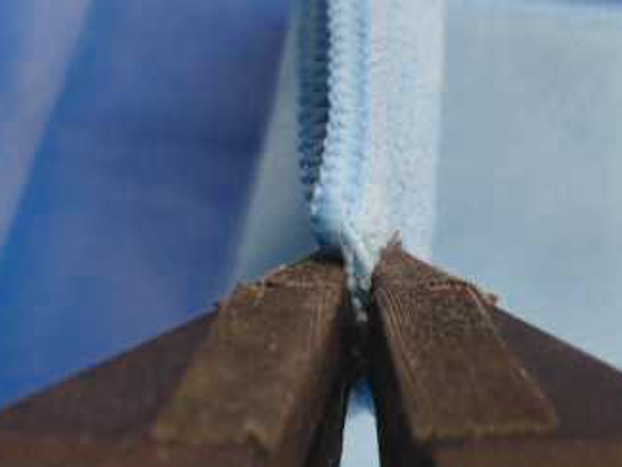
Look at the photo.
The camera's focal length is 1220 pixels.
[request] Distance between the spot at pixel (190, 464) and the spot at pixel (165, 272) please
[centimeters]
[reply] 15.2
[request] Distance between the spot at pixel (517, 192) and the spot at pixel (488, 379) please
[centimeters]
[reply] 12.5
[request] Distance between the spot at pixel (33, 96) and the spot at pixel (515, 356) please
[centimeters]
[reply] 17.3
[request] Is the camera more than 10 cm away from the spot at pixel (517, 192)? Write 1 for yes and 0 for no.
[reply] 1
